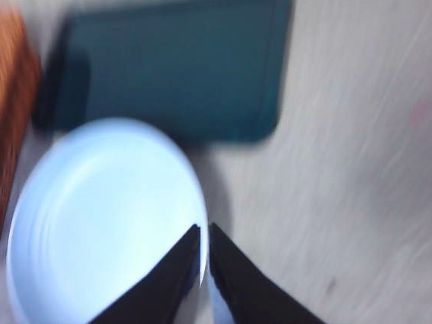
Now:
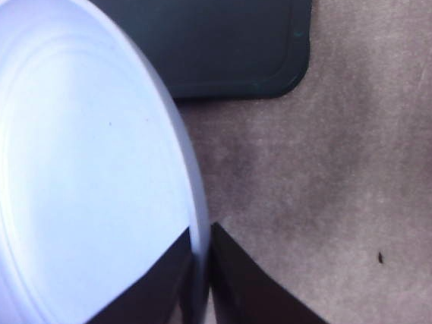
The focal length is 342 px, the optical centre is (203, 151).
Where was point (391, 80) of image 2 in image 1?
[344, 137]
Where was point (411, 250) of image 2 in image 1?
[360, 277]
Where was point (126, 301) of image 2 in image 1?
on the gripper
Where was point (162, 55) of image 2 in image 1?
[153, 100]
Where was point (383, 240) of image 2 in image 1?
[338, 268]
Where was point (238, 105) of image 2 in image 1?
[220, 149]
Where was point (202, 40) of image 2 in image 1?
[189, 91]
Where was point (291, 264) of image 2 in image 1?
hidden
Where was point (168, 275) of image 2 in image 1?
on the gripper
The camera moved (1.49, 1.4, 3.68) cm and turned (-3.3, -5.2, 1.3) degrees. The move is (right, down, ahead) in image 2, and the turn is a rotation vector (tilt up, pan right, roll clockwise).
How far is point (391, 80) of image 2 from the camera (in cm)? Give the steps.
Same point in image 1: (344, 137)
Lens distortion: small
Corrected for the turn = (344, 137) rotated by (3.3, 5.2, -1.3) degrees = (382, 112)
Disparity in y = 112 - 80 = 32 px
Pixels from centre = 112 - 151 = -39 px
Depth = (focal length * move down - pixels from centre * move ahead) / disparity = (342 * 1.4 - (-39) * 3.68) / 32 = (478.8 - (-143.52)) / 32 = 622.32 / 32 = 19.4 cm
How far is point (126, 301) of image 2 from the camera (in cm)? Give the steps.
Same point in image 1: it moves with the camera, so can't triangulate
Estimated depth ~ 7.3 cm
